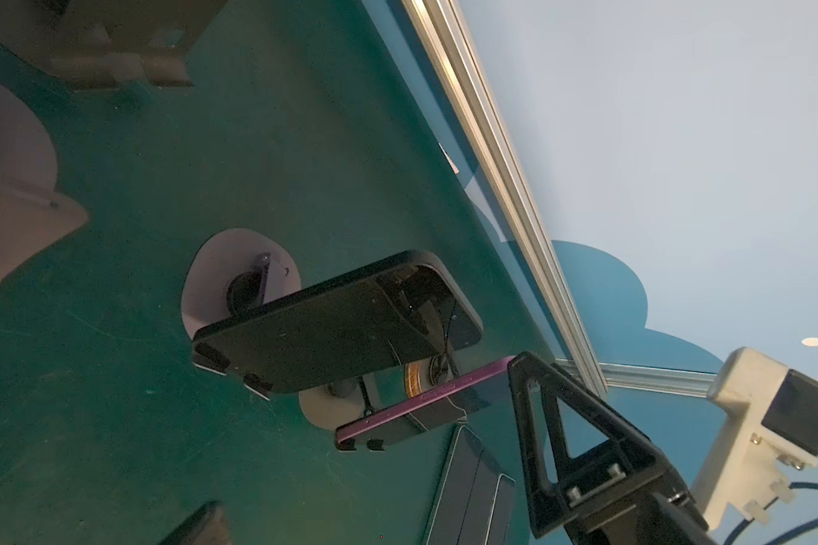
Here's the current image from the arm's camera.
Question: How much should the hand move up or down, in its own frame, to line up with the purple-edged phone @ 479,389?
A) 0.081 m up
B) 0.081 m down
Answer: B)

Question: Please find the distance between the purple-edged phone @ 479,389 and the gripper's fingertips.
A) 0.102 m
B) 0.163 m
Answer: B)

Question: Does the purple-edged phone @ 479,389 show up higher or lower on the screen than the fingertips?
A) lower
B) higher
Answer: B)

